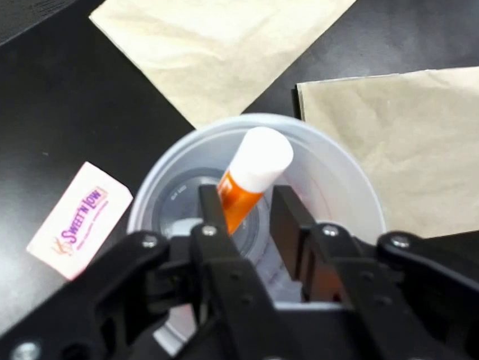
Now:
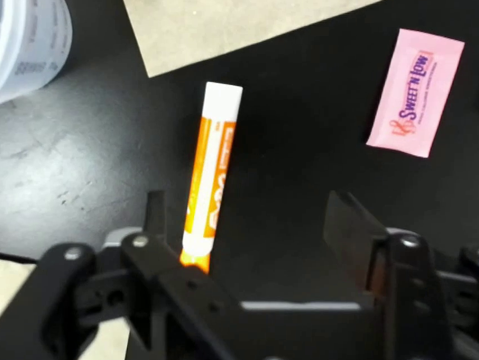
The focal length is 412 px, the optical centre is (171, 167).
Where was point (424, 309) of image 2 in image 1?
on the gripper
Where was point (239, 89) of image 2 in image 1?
hidden
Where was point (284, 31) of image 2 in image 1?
[429, 237]
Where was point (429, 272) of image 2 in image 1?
on the gripper
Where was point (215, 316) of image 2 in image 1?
on the gripper
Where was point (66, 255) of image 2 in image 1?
on the gripper
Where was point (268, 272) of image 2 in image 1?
out of view
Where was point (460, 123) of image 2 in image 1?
out of view
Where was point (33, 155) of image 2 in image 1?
hidden
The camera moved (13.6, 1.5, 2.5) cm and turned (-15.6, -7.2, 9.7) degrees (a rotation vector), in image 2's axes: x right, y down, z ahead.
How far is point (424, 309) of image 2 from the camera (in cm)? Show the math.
Match in image 1: it moves with the camera, so can't triangulate
Depth by eye ~ 8.7 cm
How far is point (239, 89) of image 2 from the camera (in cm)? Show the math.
Match in image 1: hidden, so can't triangulate
Depth by eye ~ 21.2 cm
